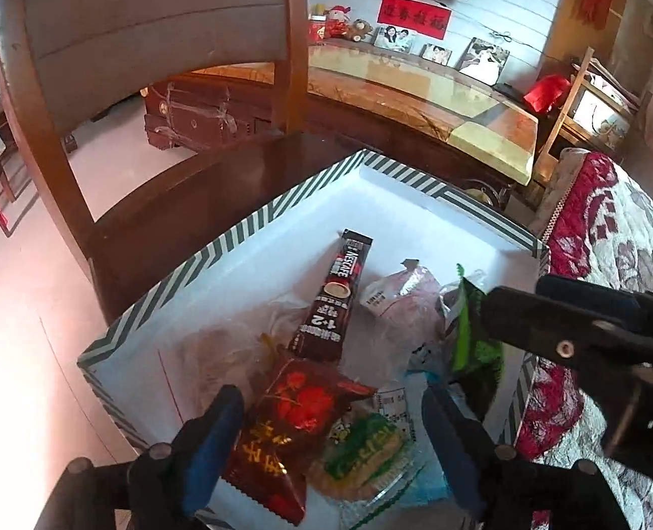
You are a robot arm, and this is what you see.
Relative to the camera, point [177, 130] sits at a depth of 1042 mm.
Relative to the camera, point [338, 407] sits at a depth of 116 mm.
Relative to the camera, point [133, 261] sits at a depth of 232 mm.
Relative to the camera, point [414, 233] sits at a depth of 283 mm.
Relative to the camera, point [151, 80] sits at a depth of 233 mm.
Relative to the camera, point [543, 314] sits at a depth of 76 mm.
